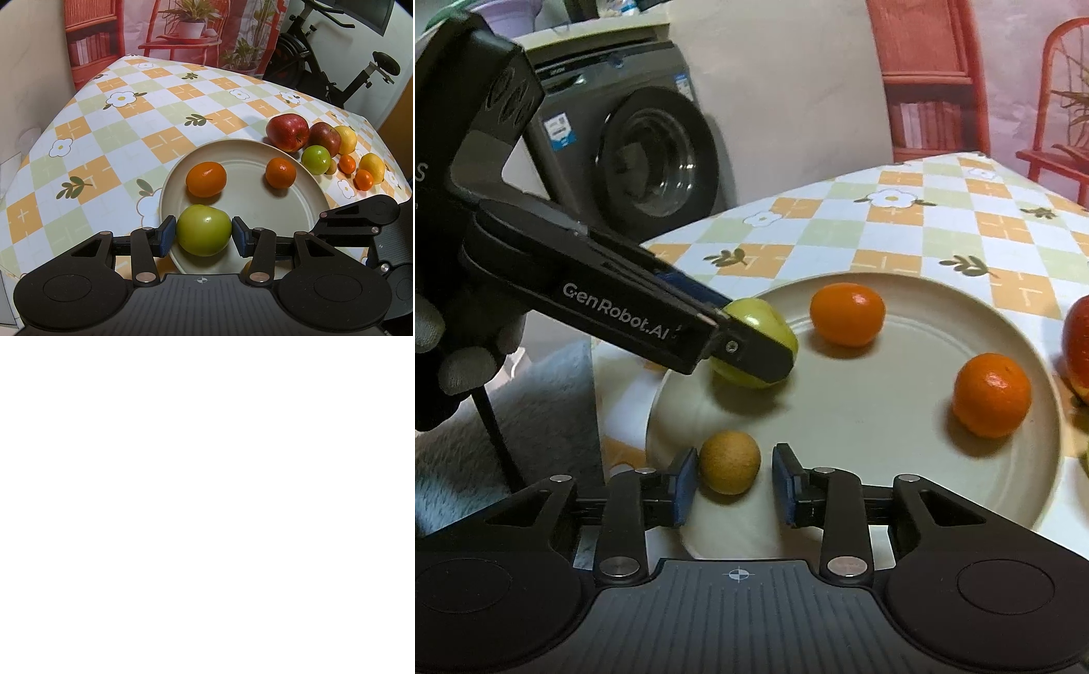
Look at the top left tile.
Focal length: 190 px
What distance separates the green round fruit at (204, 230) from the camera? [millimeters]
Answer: That's 139 mm.
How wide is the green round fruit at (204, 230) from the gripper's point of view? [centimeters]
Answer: It measures about 4.4 cm.
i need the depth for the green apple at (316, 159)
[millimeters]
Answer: 240 mm from the camera.
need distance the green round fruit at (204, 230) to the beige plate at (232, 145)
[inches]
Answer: roughly 5.3 in
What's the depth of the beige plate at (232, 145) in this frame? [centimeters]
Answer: Its depth is about 24.1 cm.
